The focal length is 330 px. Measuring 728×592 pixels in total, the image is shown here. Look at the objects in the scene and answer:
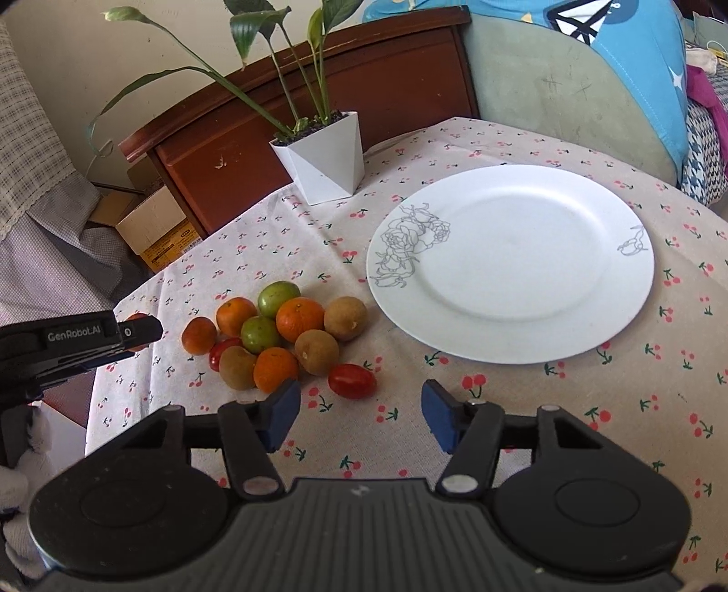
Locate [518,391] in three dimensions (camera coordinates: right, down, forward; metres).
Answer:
(0.081, 0.043, 0.154)

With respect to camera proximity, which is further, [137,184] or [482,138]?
[137,184]

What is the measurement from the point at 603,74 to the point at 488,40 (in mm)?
189

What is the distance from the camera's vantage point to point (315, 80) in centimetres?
35.0

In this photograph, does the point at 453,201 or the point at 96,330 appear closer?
the point at 96,330

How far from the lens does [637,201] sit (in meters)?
0.20

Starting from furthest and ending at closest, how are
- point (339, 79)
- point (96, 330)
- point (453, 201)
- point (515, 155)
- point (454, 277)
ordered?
point (339, 79) > point (515, 155) > point (453, 201) > point (454, 277) > point (96, 330)

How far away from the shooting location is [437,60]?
38.1 centimetres

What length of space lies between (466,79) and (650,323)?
0.45 m

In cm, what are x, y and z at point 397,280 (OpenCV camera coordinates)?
(2.6, -1.7, 22.3)

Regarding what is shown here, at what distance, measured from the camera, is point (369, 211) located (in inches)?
12.66

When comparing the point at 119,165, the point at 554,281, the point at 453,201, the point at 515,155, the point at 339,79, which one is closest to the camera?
the point at 554,281

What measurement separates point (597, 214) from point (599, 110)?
7.45 inches

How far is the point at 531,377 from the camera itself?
156 millimetres

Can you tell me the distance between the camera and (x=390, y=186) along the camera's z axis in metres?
0.35

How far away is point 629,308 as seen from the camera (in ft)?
0.46

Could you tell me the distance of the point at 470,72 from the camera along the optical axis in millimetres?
418

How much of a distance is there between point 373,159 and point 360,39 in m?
0.17

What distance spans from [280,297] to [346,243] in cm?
8.9

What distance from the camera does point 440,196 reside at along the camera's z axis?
0.28 metres

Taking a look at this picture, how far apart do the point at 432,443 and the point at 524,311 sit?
0.09 m

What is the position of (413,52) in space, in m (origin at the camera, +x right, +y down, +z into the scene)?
(0.074, -0.345, 0.363)

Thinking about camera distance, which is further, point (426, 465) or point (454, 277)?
point (454, 277)
